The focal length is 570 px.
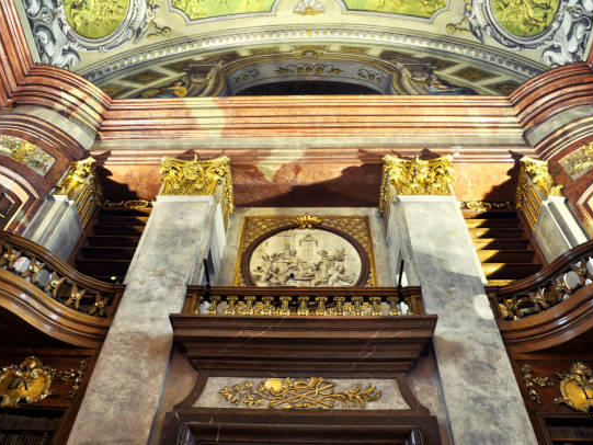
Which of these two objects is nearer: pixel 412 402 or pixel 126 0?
pixel 412 402

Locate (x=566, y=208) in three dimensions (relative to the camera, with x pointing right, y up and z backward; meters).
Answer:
(3.46, 0.18, -7.40)

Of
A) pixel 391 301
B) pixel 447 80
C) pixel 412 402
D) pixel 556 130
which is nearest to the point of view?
pixel 412 402

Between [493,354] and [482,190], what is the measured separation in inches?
153

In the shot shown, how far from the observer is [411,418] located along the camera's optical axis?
16.4 feet

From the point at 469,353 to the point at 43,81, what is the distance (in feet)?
23.5

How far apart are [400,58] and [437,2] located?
5.01 feet

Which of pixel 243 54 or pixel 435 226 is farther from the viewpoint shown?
pixel 243 54

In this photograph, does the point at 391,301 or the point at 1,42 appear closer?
the point at 391,301

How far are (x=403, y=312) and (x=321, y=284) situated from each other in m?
1.57

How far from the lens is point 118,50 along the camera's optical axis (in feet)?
37.1

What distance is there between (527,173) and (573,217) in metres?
1.11

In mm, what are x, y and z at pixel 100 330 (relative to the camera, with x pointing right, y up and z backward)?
(-1990, -1095, -5808)

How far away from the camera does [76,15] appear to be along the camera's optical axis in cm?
1070

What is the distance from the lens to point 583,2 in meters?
9.72

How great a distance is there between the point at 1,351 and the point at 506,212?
6.95m

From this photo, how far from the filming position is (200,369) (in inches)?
218

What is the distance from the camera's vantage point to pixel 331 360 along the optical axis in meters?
5.50

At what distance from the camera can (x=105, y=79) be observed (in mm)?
10861

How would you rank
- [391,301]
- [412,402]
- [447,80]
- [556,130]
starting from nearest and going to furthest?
[412,402] → [391,301] → [556,130] → [447,80]

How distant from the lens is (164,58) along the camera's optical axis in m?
11.7

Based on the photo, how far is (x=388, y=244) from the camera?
8.13m

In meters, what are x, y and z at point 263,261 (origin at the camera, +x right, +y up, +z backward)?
(-0.46, -0.54, -8.00)
